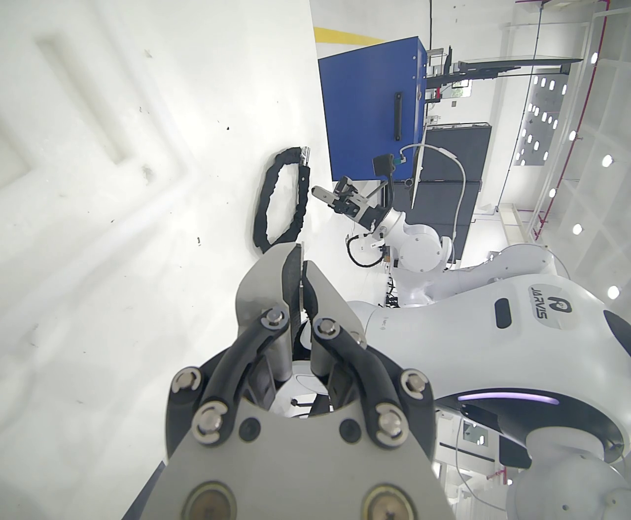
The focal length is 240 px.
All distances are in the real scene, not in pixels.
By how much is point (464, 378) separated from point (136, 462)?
0.492 metres

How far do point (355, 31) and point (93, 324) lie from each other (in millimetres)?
3186

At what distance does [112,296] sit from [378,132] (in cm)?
85.6

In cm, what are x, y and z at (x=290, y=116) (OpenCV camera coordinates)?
(-2.4, -30.6, 48.2)

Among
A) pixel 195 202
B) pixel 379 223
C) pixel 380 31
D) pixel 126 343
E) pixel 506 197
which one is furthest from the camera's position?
pixel 506 197

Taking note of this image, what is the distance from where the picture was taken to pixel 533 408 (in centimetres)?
30.6

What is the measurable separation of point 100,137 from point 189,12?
0.657 feet

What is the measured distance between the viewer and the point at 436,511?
44 millimetres

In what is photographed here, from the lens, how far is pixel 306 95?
0.528 meters

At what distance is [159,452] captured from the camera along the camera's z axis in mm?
294

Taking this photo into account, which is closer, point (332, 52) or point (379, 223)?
point (379, 223)

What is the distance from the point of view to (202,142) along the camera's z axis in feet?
0.992

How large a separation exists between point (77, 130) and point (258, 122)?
0.897ft

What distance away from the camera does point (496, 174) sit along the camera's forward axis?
17.191 feet

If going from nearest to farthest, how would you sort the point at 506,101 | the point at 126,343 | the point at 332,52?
the point at 126,343 → the point at 332,52 → the point at 506,101

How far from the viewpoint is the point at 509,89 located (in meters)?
4.261

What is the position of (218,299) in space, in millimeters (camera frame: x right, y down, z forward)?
(-129, 55, 363)

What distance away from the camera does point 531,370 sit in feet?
1.023

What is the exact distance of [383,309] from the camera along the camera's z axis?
599 mm

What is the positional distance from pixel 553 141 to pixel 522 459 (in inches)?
270.68

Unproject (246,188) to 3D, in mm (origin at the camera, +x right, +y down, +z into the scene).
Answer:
(-92, -125, 390)

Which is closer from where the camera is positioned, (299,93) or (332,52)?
(299,93)

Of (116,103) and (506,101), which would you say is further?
(506,101)
